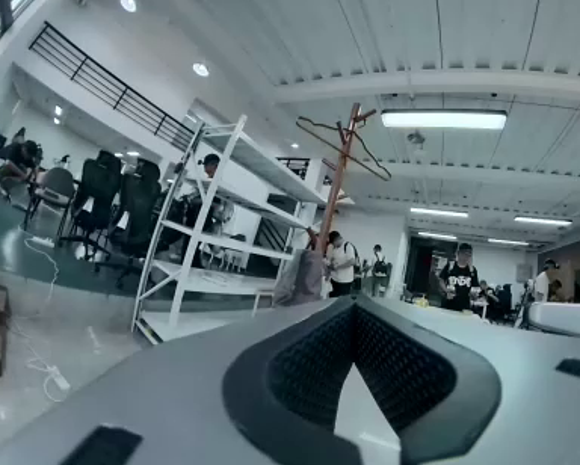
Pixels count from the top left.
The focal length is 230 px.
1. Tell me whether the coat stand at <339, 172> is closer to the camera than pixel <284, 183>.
Yes.
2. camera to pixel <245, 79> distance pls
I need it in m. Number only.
2.246
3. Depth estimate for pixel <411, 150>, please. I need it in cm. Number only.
289.1
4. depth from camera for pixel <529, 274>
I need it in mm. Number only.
3520
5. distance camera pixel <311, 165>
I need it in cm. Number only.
368.3
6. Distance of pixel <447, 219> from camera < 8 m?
Yes.
